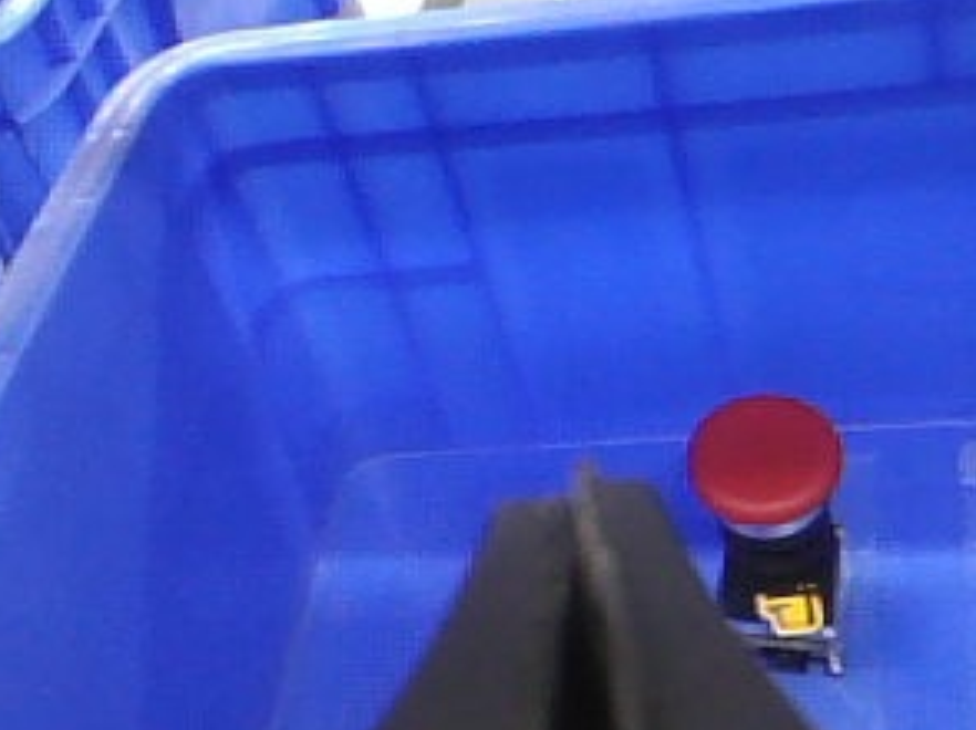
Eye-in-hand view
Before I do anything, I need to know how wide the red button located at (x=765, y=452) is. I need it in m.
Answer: Roughly 0.037 m
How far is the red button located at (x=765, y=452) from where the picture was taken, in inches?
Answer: Roughly 15.9 in
